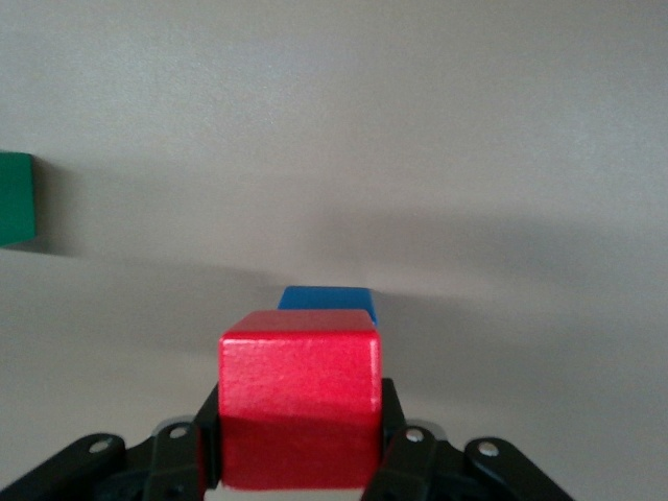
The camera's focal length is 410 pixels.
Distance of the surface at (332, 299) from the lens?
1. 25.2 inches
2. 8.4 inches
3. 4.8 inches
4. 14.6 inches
2
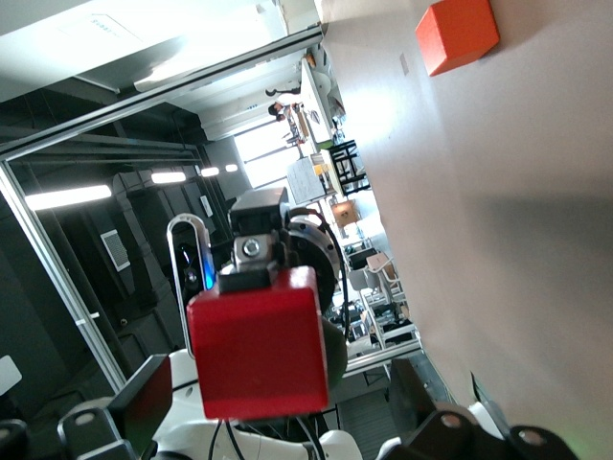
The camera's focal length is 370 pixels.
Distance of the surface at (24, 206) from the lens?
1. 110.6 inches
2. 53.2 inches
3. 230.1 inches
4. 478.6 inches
2
